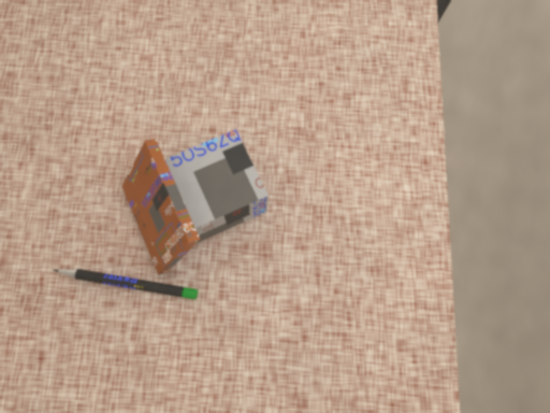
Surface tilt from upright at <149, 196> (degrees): 30
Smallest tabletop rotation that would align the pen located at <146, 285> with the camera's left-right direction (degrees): 9
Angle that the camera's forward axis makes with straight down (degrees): 15
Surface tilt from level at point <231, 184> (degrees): 0
